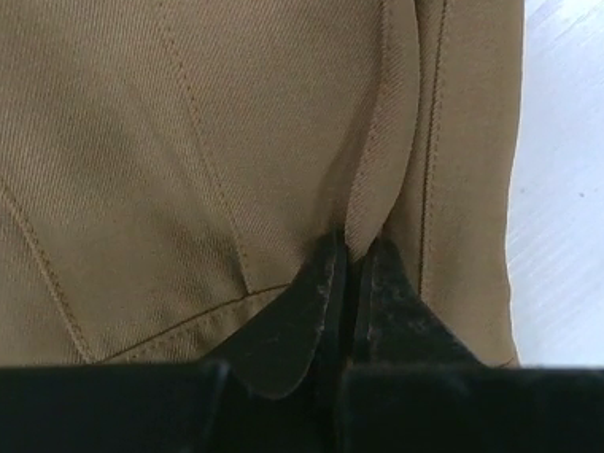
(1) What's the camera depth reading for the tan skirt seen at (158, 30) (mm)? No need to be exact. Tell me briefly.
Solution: The z-distance from the camera to the tan skirt seen at (158, 30) is 131mm.
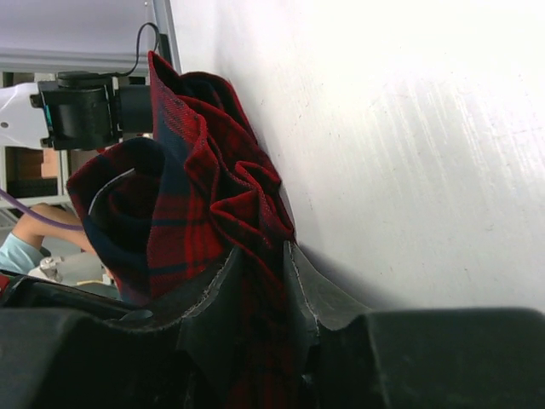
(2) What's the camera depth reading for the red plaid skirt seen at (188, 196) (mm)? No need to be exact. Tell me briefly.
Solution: The z-distance from the camera to the red plaid skirt seen at (188, 196) is 148mm.
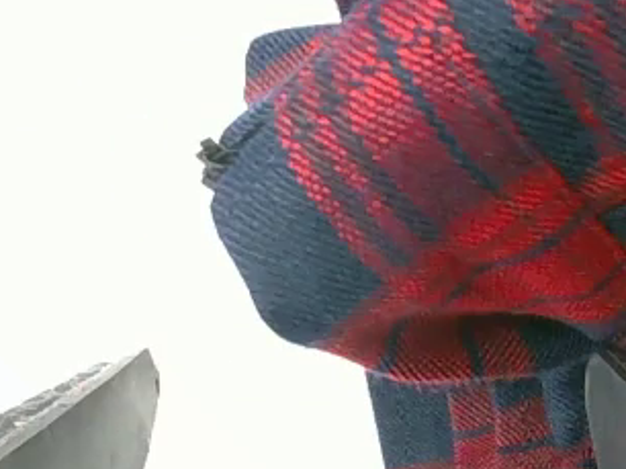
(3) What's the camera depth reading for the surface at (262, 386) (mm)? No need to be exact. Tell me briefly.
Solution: The z-distance from the camera to the surface at (262, 386) is 223mm.
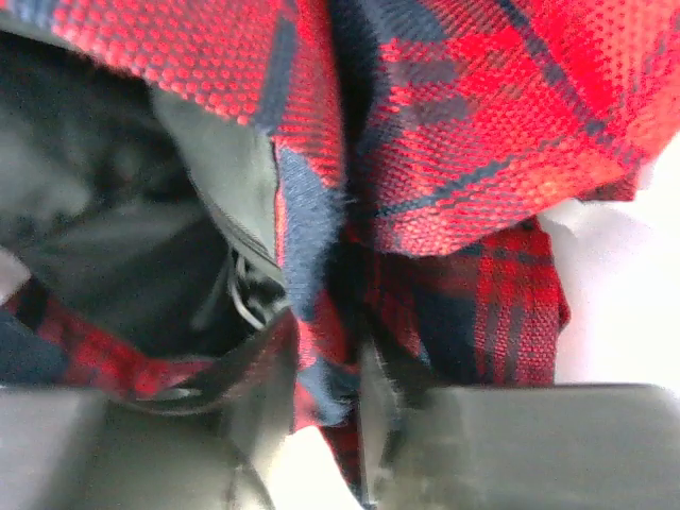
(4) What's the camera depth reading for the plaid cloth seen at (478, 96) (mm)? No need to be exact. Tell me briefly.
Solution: The z-distance from the camera to the plaid cloth seen at (478, 96) is 82mm.
